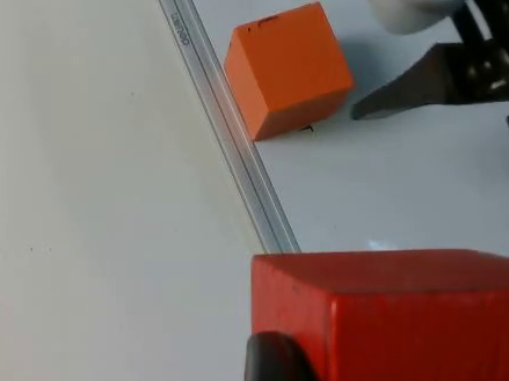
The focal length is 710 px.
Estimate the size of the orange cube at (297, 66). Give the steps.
Real size ≈ 6.7 cm
Opposite edges: (231, 91), (339, 51)
Size in pixels = √((339 - 231)² + (91 - 51)²) = 115 px
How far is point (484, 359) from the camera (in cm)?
10.6
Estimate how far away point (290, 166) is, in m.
0.409
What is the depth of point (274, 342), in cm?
10.8
